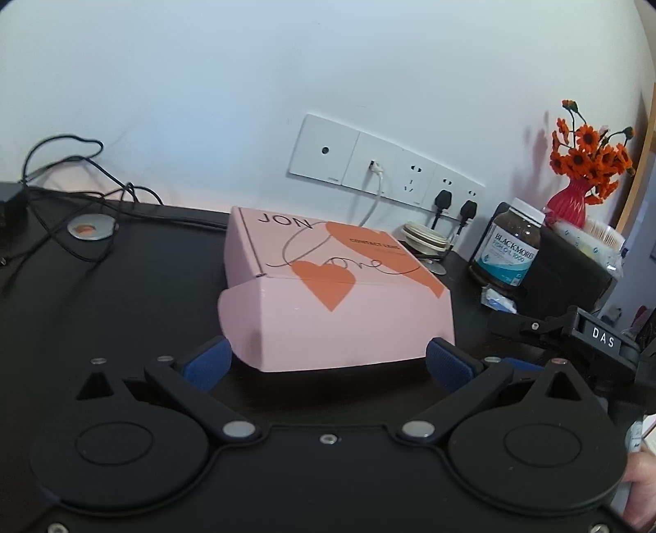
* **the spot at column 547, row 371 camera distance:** 2.9 inches
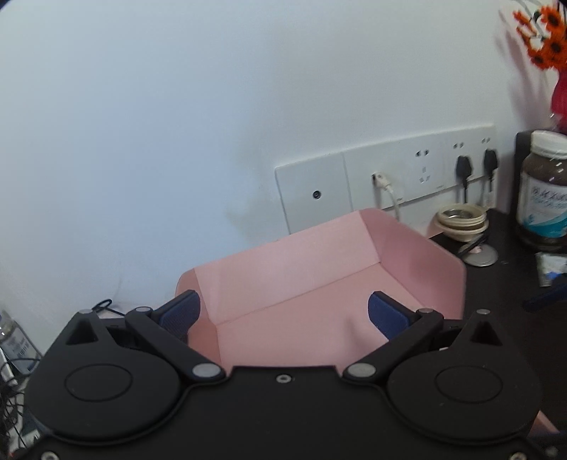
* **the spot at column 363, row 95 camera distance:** 11.3 inches
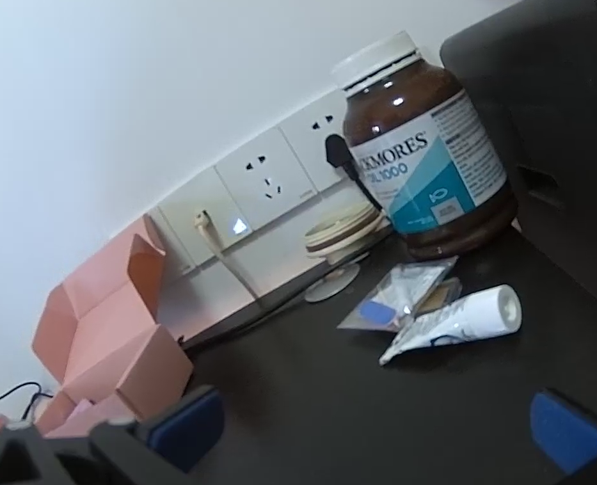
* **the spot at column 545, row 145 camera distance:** 11.2 inches
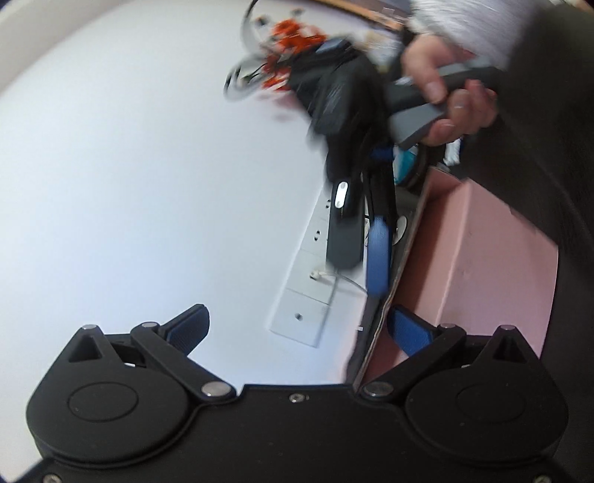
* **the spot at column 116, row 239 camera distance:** 18.9 inches
